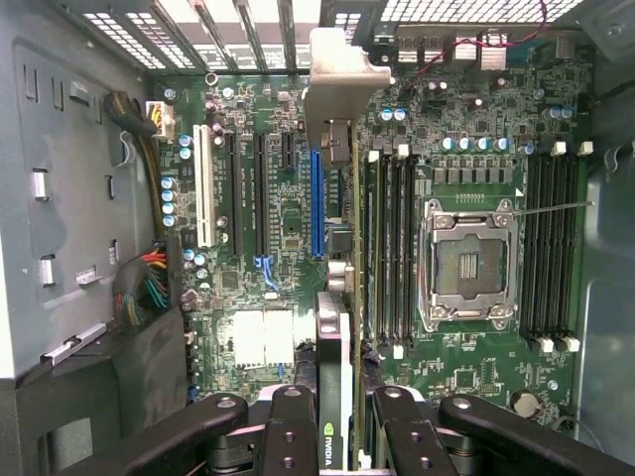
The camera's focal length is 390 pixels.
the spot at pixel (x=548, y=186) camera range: 29.2 cm
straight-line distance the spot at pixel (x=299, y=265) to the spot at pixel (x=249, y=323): 5.9 cm
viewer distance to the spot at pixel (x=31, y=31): 16.6 cm
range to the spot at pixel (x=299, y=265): 29.7 cm
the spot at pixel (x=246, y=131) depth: 28.5 cm
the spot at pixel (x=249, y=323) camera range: 29.8 cm
